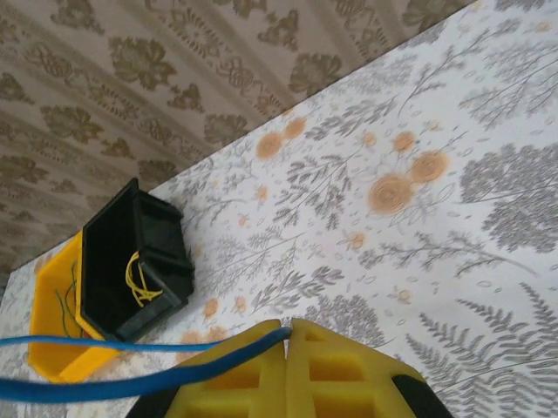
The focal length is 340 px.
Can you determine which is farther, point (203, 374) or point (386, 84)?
point (386, 84)

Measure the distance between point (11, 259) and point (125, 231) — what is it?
1.465 ft

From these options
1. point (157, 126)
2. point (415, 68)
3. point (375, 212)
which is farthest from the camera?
point (157, 126)

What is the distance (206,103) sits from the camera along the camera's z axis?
423mm

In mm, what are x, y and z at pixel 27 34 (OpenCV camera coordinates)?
(-247, -170, 328)

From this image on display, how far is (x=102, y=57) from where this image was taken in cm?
35.6

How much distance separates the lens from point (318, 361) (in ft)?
0.23

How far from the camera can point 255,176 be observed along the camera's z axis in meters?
0.43

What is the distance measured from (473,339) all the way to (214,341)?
0.25 metres

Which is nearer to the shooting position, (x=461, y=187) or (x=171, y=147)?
(x=461, y=187)

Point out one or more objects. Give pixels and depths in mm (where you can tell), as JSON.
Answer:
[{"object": "blue cable", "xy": [131, 383]}, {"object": "black bin", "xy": [166, 260], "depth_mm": 392}]

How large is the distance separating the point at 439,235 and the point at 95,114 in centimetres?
41.4

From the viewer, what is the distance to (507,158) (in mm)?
270

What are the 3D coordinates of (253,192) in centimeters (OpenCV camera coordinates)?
(-3.5, -2.1, 42.5)

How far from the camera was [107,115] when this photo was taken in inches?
16.72

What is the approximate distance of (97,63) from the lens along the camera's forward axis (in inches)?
14.24

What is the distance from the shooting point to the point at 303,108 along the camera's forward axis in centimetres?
42.8

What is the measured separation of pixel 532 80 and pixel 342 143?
173 millimetres
